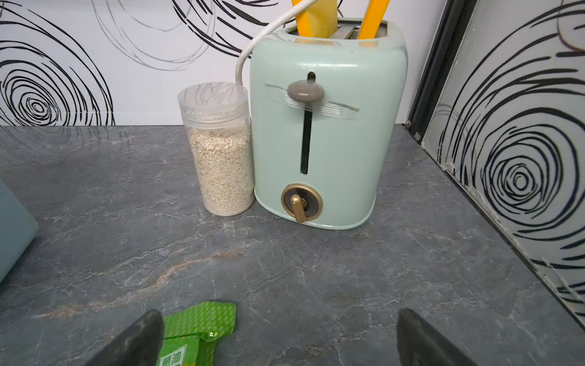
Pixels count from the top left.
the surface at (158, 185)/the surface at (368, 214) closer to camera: the surface at (368, 214)
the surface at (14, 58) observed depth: 16.0 inches
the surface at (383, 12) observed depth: 8.0 inches
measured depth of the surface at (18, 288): 7.8 inches
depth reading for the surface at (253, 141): 9.0 inches
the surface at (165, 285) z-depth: 8.2 inches
